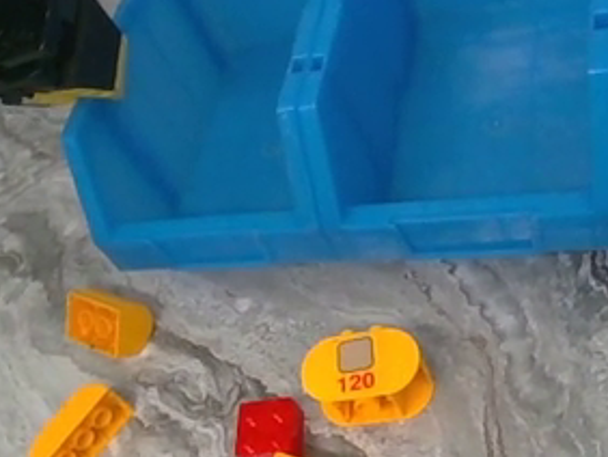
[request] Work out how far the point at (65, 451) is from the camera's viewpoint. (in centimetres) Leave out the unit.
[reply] 47.2
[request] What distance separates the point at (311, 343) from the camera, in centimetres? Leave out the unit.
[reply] 48.4
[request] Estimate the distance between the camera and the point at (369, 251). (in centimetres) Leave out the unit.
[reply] 46.2
